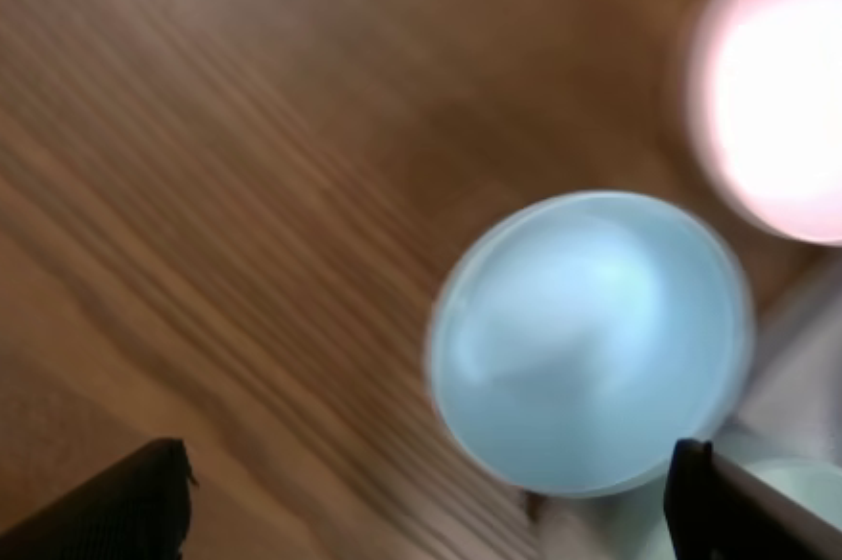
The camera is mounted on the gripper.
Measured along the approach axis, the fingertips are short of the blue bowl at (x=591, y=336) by 16.1 centimetres.
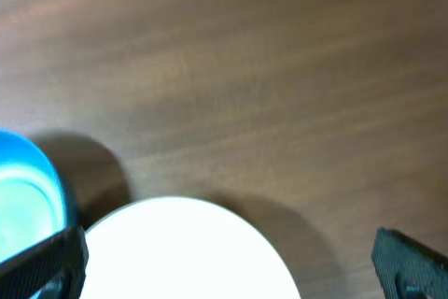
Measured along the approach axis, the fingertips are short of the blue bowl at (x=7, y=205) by 17.1 centimetres.
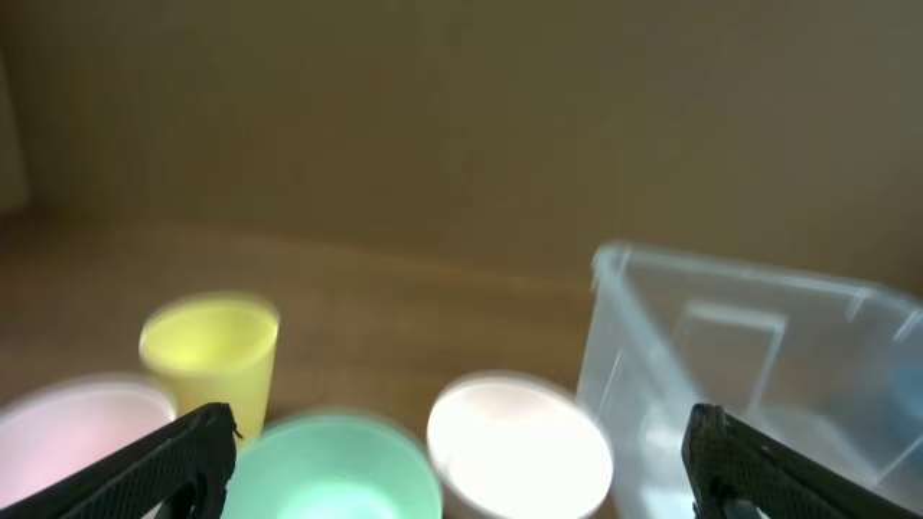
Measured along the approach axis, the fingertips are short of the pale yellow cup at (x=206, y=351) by 19.1 centimetres.
